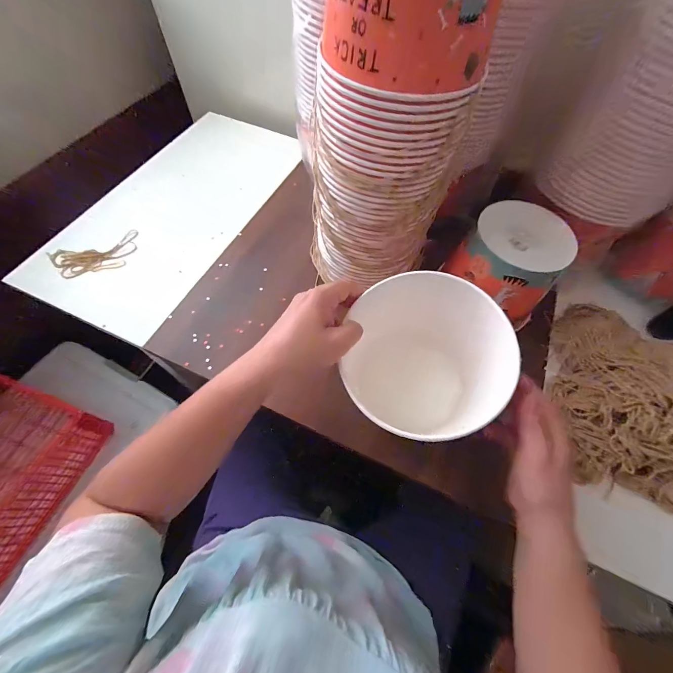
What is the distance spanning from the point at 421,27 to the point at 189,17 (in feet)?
2.880

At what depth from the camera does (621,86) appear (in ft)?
1.316

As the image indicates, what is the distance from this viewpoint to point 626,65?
390 millimetres

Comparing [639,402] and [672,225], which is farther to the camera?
[672,225]

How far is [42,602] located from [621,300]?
0.765 metres

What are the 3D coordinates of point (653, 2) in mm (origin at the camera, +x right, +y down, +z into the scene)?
(361, -381, 355)

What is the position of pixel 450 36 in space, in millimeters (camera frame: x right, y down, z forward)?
(88, -231, 240)

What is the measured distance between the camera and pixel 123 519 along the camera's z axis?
248mm

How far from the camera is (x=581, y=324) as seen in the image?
478 millimetres

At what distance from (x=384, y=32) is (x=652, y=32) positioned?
1.226ft

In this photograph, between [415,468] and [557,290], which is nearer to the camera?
[415,468]

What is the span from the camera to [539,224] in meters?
0.425

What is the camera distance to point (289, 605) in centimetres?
24.7

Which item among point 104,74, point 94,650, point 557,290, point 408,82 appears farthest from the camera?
point 104,74

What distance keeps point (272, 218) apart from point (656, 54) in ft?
1.840

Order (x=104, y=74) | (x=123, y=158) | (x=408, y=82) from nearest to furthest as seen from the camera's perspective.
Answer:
(x=408, y=82), (x=104, y=74), (x=123, y=158)

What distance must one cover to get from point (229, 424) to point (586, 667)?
355 millimetres

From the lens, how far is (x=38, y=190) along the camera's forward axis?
0.735 m

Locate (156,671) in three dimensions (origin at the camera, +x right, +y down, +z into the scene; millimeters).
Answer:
(-114, 213, 198)

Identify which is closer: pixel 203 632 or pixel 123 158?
pixel 203 632

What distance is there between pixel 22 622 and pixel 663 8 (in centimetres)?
79.1

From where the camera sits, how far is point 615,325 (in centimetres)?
46.5

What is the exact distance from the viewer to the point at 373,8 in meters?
0.236
